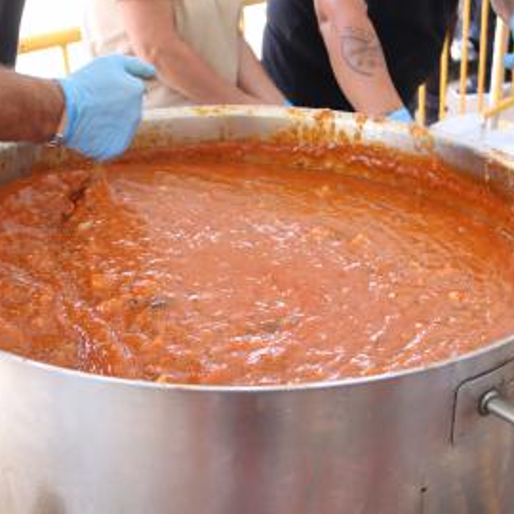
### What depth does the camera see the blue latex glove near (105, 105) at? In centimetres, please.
135.2 cm

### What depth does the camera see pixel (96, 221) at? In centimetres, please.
137.1 cm

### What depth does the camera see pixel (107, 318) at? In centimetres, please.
119.3 cm

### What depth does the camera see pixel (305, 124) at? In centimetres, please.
147.1 cm

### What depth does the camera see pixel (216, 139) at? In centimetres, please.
149.3 cm

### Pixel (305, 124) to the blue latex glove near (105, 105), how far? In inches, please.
9.7 in

